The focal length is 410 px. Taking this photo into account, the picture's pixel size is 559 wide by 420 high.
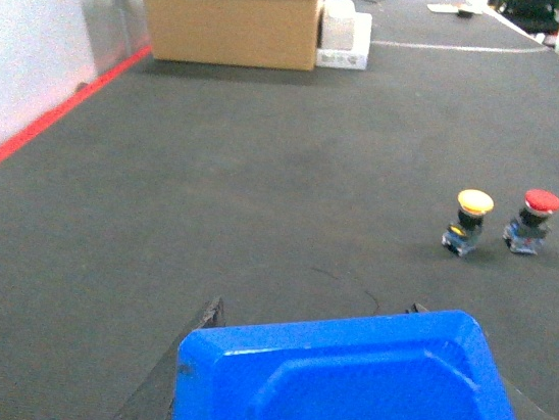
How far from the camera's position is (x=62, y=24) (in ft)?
3.051

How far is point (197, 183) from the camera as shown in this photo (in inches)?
26.11

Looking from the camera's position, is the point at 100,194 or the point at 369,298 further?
the point at 100,194

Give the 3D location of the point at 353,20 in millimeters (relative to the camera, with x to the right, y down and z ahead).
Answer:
(194, -496, 1107)

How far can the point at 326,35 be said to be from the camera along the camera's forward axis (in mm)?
1128

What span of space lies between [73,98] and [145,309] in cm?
70.9

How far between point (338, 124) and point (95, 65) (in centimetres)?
64.3

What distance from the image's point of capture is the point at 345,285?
48.2cm

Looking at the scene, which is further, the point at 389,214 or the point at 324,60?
the point at 324,60

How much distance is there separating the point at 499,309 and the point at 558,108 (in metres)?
0.734

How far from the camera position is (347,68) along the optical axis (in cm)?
116.1

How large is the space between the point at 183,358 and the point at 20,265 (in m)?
0.533

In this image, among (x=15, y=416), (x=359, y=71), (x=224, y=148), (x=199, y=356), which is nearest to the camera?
(x=199, y=356)

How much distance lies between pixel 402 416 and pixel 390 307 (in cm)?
42.0

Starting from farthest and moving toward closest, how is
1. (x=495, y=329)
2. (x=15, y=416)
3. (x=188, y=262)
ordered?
(x=188, y=262) → (x=495, y=329) → (x=15, y=416)

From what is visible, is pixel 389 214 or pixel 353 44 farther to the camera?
pixel 353 44

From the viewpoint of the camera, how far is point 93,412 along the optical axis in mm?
352

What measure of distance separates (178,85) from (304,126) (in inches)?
14.74

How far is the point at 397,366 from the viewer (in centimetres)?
5.9

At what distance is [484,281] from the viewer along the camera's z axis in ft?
1.607

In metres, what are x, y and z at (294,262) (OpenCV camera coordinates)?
(0.018, 0.065, 0.513)

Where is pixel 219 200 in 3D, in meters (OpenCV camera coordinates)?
(-0.090, -0.013, 0.624)

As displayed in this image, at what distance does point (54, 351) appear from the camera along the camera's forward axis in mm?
401
